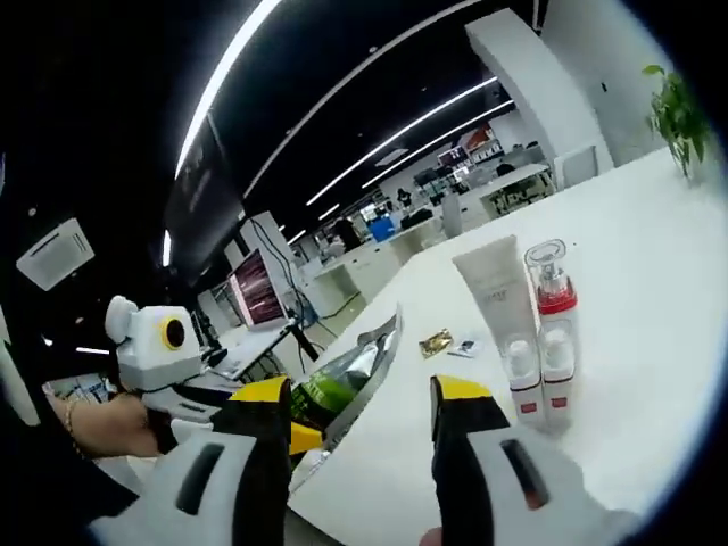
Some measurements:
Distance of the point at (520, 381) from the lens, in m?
0.145
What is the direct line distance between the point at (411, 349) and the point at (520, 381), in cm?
33.0
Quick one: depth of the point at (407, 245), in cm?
304.8
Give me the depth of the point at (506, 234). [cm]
72.7
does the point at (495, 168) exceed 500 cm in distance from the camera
No.
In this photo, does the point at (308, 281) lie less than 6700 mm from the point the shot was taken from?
Yes.
